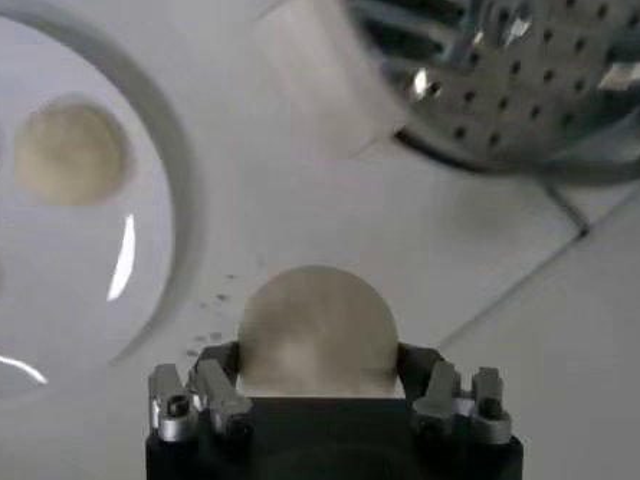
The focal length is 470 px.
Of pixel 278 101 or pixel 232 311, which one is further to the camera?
pixel 232 311

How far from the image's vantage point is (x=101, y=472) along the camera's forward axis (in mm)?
459

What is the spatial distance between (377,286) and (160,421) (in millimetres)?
351

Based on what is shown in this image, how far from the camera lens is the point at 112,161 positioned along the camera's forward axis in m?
0.374

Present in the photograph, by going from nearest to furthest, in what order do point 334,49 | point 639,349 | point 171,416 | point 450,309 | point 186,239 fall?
point 171,416, point 334,49, point 186,239, point 450,309, point 639,349

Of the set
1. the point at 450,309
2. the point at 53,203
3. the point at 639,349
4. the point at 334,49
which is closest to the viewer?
the point at 334,49

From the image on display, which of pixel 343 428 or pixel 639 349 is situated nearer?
pixel 343 428

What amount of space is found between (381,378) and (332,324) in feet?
0.116

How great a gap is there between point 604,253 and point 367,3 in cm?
39.5

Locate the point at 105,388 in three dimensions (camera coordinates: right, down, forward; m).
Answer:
(-0.207, 0.143, 0.441)

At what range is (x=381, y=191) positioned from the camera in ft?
1.487

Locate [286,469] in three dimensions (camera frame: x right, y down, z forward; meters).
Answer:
(-0.009, 0.063, 0.129)

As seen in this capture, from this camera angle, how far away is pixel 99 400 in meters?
0.442

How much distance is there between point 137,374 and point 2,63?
0.291 meters

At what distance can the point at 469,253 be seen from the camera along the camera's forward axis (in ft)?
1.604

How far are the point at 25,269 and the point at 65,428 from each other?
164 mm

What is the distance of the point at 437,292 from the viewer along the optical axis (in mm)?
492

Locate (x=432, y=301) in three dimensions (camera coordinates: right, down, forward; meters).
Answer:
(0.115, 0.063, 0.492)

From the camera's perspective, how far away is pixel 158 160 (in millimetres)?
378

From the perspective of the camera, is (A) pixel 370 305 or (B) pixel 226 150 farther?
(B) pixel 226 150

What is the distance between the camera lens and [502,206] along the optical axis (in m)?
0.485

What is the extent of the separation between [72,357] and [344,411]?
354mm

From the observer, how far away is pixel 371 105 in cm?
23.1
